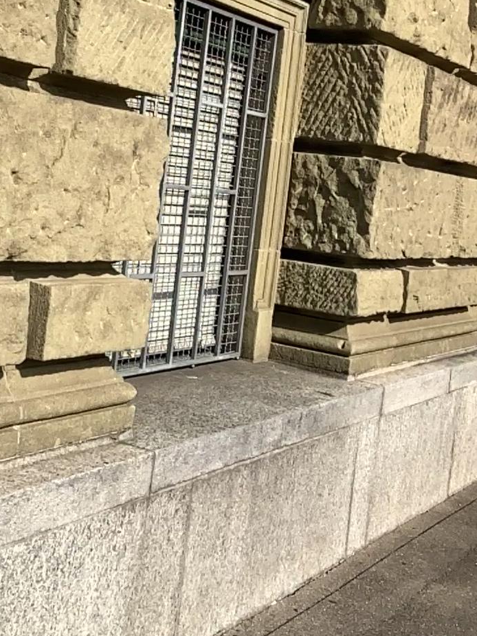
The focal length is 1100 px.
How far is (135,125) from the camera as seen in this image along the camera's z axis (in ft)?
10.4

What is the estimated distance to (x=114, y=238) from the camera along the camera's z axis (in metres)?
3.24

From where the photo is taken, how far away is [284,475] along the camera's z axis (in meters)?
4.26

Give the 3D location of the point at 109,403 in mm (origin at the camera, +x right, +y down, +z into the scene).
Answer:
(-396, 259, 3414)

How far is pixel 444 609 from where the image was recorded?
14.3ft

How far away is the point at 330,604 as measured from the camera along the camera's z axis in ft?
14.1

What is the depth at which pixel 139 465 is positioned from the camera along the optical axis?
329cm

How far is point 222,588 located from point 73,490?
1084mm

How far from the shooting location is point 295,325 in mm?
5008

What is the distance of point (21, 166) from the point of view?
2.82m

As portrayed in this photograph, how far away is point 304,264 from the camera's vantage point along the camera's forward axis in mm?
4962

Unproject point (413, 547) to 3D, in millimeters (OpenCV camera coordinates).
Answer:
(785, 1024, 5048)

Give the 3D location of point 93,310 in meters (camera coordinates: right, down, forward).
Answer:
(-0.42, -0.02, 3.22)
